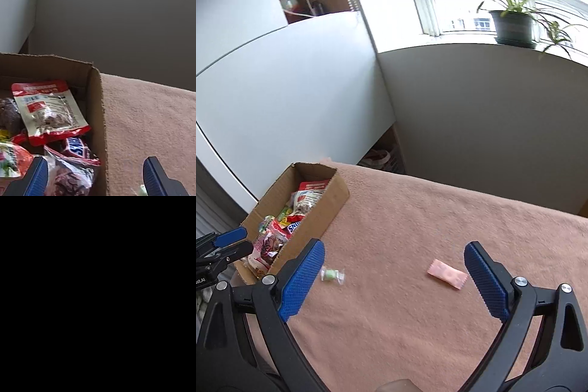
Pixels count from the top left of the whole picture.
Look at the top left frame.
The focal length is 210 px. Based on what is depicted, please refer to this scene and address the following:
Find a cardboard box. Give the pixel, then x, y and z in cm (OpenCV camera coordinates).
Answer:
(99, 125), at (0.2, 2.9, 22.6)

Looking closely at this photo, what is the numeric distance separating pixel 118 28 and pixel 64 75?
0.530m

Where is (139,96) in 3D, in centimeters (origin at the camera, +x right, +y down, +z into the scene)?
(7.0, -0.4, 35.5)

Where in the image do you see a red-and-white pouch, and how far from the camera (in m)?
[47, 107], 0.246 m

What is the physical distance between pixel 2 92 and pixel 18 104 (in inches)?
2.78

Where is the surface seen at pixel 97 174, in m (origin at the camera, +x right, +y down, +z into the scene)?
(-0.001, 0.068, 0.181)

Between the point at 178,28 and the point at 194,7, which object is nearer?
the point at 194,7

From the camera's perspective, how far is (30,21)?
0.662m

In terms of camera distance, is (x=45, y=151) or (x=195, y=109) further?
(x=195, y=109)

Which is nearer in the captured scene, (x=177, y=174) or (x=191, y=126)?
(x=177, y=174)

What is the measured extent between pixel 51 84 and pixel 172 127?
19.4 centimetres

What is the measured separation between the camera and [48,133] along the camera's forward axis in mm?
228

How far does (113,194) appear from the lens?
224 millimetres

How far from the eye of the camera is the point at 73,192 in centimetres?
14.7

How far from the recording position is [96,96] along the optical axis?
0.260 m

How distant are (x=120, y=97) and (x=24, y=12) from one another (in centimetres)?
42.4

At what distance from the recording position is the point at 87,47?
0.811 metres

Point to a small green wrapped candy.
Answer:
(141, 192)

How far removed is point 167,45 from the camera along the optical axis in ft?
2.631

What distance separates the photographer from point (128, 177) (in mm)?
243
